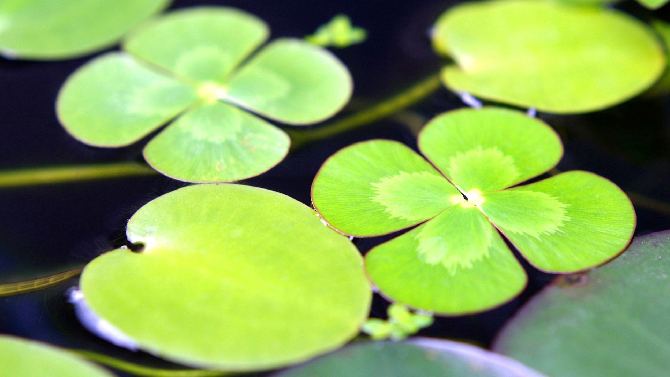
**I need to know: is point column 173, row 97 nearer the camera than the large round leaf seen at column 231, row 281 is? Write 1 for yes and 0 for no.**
0

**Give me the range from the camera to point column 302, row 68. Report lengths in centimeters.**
roughly 19.5 cm

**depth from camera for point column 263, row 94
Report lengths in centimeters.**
roughly 18.5 cm

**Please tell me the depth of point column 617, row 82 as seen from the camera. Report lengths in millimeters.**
roughly 186 mm

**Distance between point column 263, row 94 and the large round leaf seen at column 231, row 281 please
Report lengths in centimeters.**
roughly 6.3 cm

